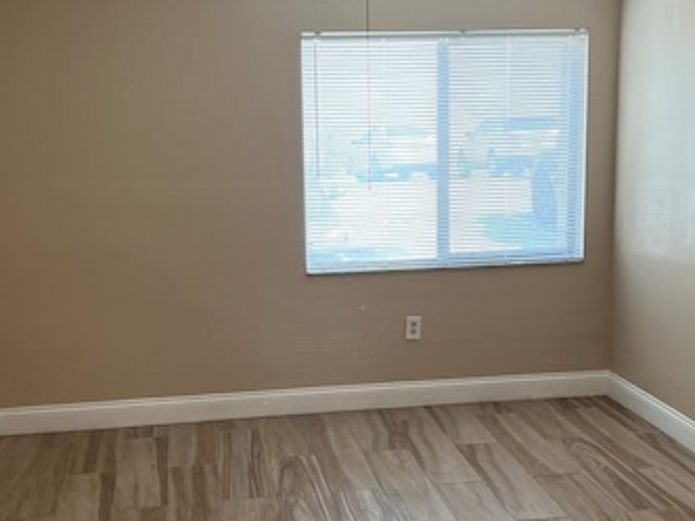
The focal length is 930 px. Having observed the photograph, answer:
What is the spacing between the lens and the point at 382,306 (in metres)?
4.60

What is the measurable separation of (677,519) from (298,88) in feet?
8.05

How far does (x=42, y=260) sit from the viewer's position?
4282mm

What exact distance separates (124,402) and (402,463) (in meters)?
1.41

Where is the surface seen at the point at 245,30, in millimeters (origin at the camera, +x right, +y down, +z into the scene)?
(-464, -1053, 4256)

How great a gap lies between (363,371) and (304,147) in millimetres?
1154

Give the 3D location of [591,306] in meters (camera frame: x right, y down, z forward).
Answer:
(1.26, 0.24, 4.77)

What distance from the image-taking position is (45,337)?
4.34 metres

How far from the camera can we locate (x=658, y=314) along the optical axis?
14.1 feet

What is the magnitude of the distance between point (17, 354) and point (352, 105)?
1958 millimetres

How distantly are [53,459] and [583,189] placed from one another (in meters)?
2.82

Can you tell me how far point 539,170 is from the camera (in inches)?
182

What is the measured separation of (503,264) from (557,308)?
381 mm

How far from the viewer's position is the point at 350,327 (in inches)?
180

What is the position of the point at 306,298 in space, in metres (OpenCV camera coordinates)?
(-0.20, 0.18, 4.51)

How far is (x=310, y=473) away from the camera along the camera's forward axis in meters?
3.83

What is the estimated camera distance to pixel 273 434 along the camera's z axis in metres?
4.31

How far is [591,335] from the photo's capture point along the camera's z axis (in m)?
4.80
